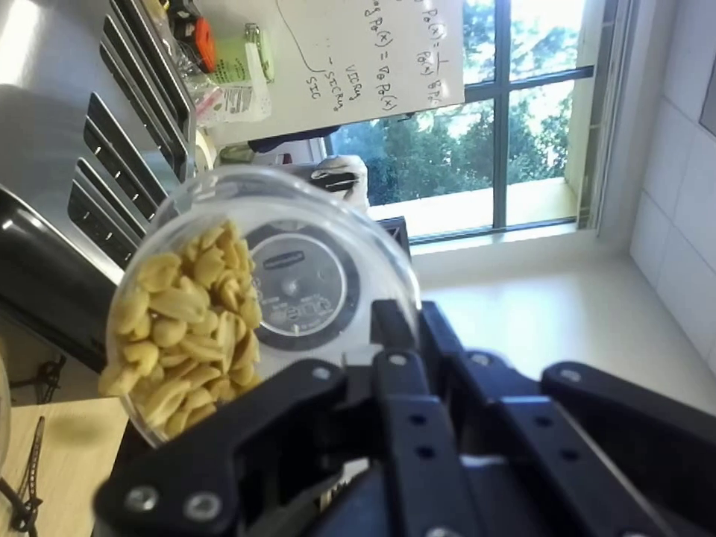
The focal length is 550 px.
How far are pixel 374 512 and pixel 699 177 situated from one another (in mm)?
3691

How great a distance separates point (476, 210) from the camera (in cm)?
461.9

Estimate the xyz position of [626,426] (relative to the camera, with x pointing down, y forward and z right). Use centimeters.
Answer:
(3.1, 11.3, 5.2)

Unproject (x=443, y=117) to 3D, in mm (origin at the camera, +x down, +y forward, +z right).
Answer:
(-1119, 4128, 624)

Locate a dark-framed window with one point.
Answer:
(499, 120)

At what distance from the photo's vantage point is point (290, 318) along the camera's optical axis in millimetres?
196

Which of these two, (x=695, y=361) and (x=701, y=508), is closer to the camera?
(x=701, y=508)

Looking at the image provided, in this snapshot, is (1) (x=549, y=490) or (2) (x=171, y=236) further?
(2) (x=171, y=236)

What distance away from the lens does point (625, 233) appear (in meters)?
4.23

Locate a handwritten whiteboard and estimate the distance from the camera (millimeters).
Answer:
(342, 68), 1208 millimeters

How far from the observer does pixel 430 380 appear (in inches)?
5.59

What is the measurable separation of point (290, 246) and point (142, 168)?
0.21m

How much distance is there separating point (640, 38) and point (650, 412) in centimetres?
376.4

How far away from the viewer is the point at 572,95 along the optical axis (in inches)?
158.85

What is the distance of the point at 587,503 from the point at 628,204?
441.8cm

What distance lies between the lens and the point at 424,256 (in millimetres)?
4563

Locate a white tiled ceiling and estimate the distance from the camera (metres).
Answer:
(685,195), 3.403 metres

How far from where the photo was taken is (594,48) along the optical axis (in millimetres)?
3681

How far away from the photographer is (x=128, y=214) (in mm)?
330

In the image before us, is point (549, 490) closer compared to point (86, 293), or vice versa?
point (549, 490)
